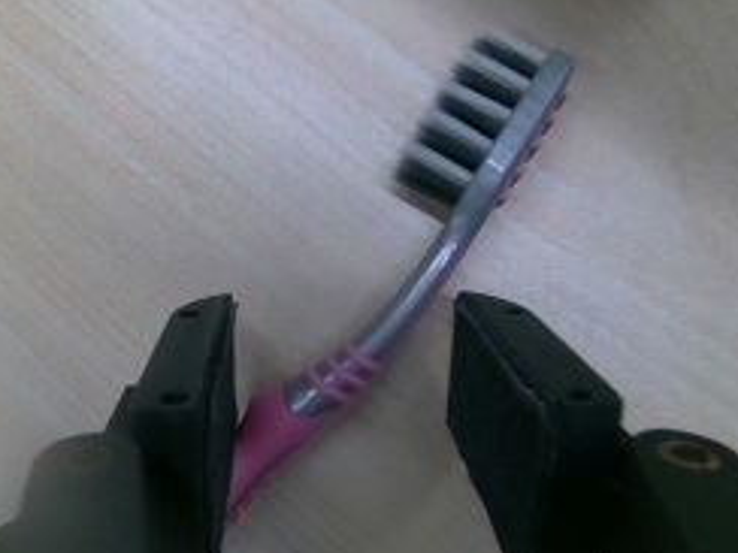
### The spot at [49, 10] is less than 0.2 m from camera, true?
Yes

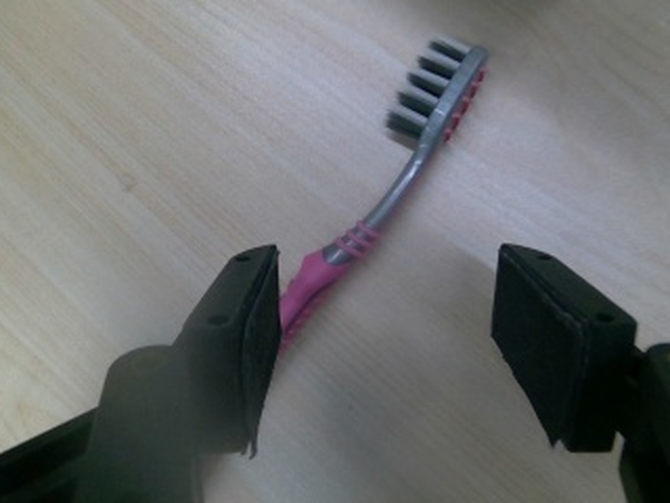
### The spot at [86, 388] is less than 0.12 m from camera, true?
No

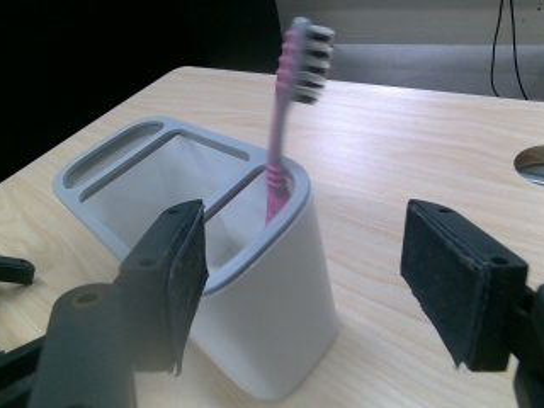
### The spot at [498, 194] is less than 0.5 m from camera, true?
Yes

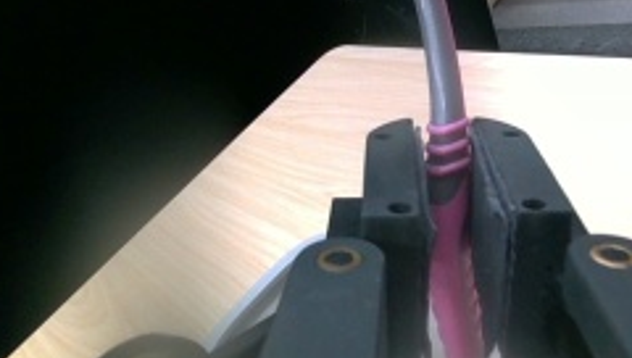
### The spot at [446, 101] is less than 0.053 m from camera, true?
No

